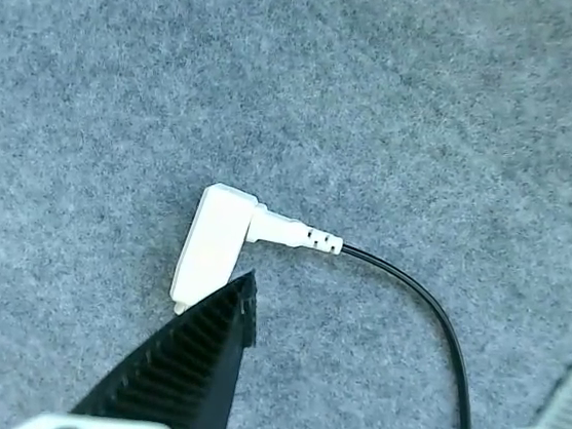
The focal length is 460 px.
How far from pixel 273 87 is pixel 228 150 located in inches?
1.28

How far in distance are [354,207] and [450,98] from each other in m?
0.06

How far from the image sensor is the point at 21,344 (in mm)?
210

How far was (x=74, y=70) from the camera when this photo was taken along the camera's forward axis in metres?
0.20

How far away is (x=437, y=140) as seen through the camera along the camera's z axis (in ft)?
0.63

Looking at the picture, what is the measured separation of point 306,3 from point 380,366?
156mm

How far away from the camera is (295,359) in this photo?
0.20 meters

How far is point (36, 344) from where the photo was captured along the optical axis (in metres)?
0.21

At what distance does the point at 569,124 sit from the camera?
0.19 meters

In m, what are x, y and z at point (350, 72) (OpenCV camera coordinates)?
(0.027, -0.059, 0.194)

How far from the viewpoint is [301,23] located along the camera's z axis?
0.639ft

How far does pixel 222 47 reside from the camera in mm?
198

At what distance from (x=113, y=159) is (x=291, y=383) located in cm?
12.5

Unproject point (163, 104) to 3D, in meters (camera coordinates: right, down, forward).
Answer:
(-0.053, -0.047, 0.201)

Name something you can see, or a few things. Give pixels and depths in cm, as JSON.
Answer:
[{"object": "white connector", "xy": [214, 244], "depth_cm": 17.5}]
